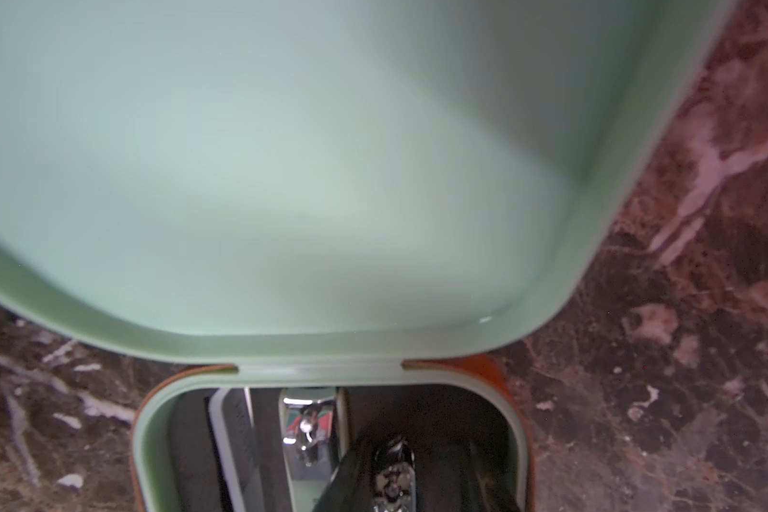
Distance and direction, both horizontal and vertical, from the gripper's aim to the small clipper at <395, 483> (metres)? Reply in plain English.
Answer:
Aiming the tool tip at the small clipper at <395, 483> without moving forward requires 0.006 metres left and 0.008 metres down.
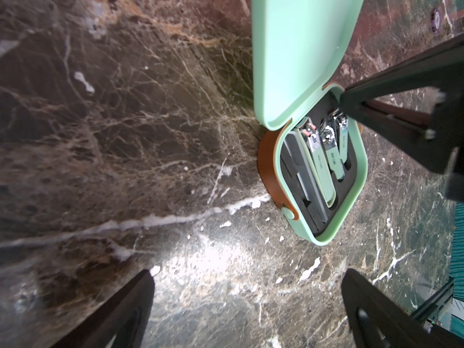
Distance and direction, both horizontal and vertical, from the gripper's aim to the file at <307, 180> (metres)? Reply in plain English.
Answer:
Aiming the tool tip at the file at <307, 180> without moving forward requires 0.046 metres right and 0.013 metres up.
